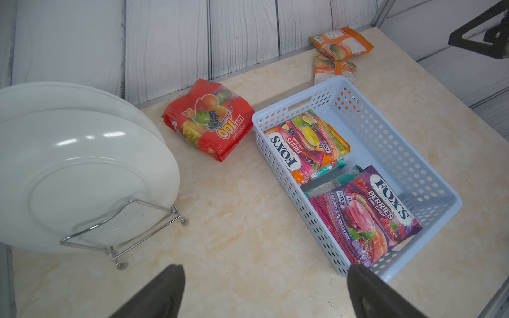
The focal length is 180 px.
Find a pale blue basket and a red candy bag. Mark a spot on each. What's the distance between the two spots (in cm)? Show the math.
Pale blue basket: pixel (380, 148), depth ≈ 39.9 cm
Red candy bag: pixel (209, 116), depth ≈ 37.5 cm
Offset in the image plane ≈ 38.1 cm
Depth offset = 39.9 − 37.5 = 2.4 cm
Straight-line distance = √(offset in the image plane² + depth offset²) = √(38.1² + 2.4²) = 38.2 cm
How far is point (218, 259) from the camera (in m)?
0.318
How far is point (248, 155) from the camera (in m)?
0.404
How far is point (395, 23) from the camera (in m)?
0.633
